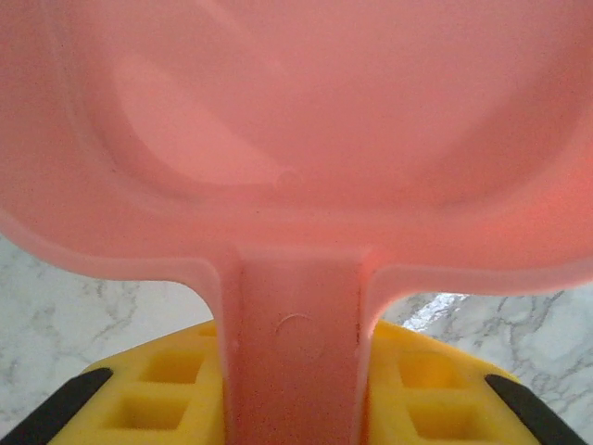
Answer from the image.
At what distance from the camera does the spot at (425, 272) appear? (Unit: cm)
6.2
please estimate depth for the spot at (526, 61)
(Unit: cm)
8.4
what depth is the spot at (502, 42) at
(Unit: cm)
8.4
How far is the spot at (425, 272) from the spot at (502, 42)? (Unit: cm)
6.1
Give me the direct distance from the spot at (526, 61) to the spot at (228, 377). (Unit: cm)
9.6
